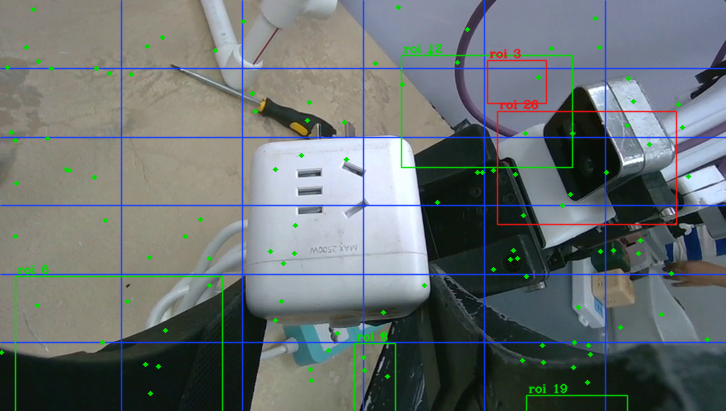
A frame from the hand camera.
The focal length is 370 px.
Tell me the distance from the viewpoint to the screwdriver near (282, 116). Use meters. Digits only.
0.444

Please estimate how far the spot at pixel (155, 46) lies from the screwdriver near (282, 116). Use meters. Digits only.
0.148

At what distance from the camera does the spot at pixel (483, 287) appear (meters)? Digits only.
0.164

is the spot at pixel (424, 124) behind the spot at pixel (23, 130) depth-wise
Yep

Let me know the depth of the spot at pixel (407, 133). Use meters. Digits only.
0.635

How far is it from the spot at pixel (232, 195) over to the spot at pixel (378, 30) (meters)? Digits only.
0.500

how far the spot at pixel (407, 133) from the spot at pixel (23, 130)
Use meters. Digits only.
0.491

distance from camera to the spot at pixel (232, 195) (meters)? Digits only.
0.380

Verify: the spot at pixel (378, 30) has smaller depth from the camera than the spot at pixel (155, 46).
Nope

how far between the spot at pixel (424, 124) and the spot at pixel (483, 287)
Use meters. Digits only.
0.553

